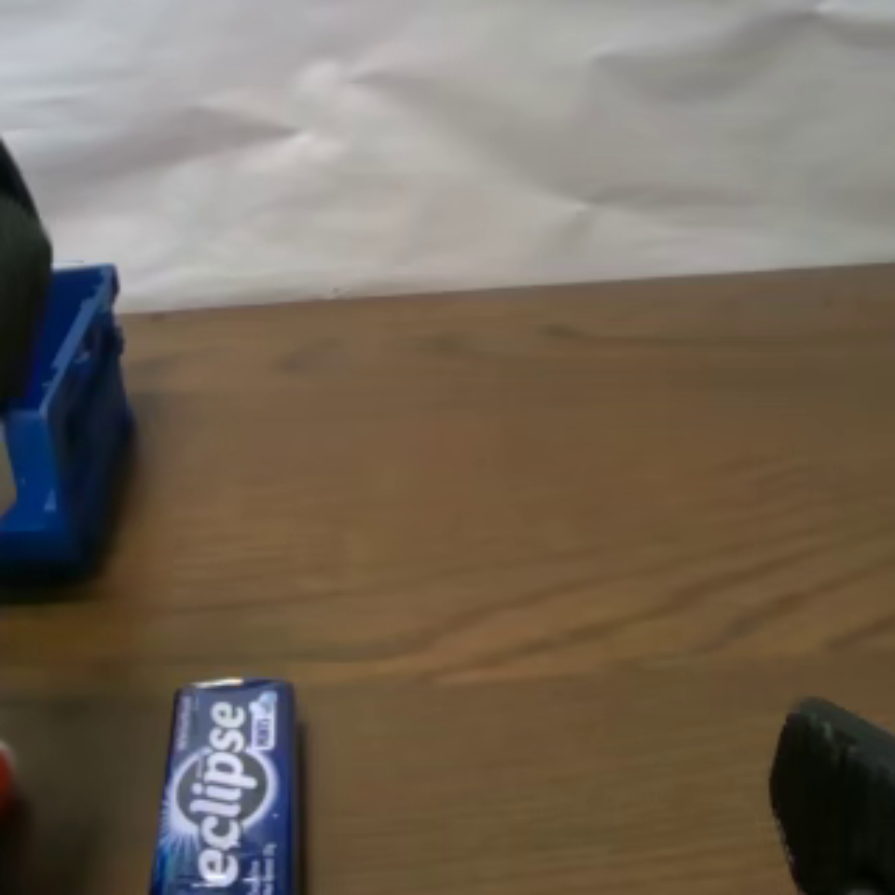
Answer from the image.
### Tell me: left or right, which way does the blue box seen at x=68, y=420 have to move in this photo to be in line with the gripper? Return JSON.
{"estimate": "right"}

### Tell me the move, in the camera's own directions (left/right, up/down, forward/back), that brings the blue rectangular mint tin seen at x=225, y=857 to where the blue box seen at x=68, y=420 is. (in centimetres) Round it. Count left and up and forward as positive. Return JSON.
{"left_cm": 8, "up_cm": 12, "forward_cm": 12}

